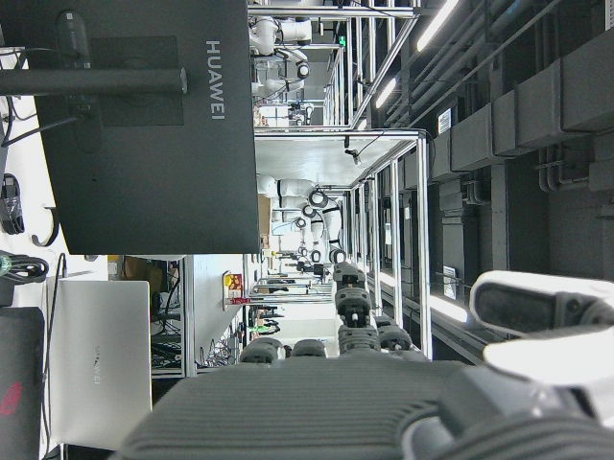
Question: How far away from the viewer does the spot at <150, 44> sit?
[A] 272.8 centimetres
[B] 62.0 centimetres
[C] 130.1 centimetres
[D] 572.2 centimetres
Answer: B

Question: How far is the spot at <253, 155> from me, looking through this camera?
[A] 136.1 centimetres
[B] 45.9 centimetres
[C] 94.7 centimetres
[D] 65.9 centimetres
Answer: D

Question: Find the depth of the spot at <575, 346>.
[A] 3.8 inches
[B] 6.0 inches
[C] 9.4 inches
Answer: A

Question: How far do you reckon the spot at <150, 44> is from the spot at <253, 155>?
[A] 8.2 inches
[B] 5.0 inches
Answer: A

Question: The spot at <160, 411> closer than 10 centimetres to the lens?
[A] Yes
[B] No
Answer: A

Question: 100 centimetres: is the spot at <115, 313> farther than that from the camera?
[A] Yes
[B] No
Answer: B

